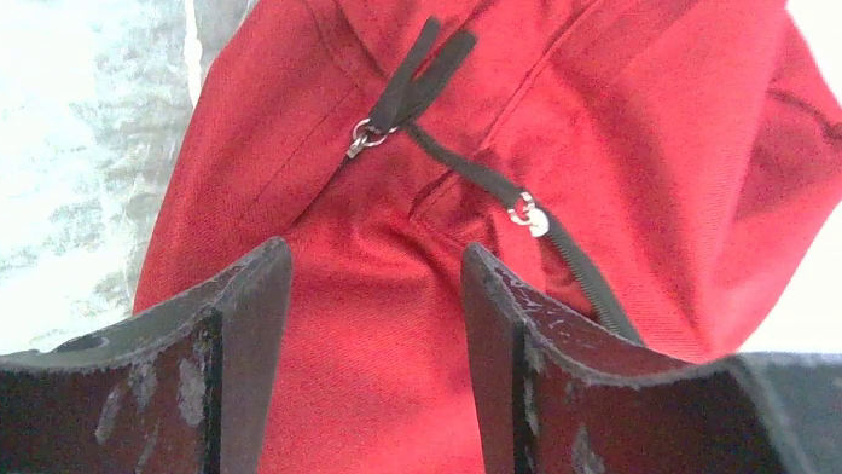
Please say distance from gripper finger tip until the bag at (545, 44).
(1) 24.4 cm
(2) 11.4 cm
Answer: (2) 11.4 cm
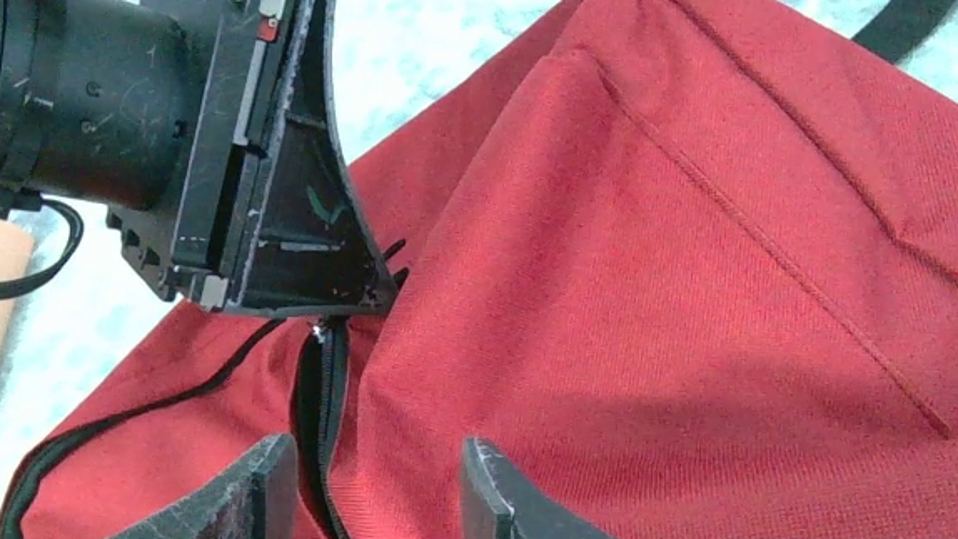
Please say distance from gripper finger tip until the bag at (748, 311).
(1) 14.4 cm
(2) 6.6 cm
(3) 1.4 cm
(4) 3.0 cm
Answer: (1) 14.4 cm
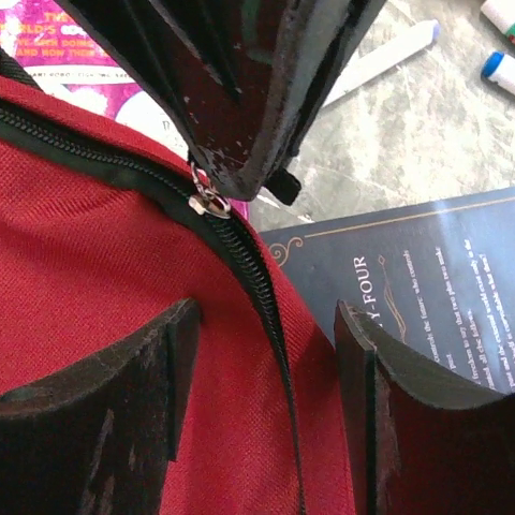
Please say distance from gripper finger tip until the white marker at (504, 70).
(1) 21.3 cm
(2) 9.9 cm
(3) 31.3 cm
(4) 14.5 cm
Answer: (1) 21.3 cm
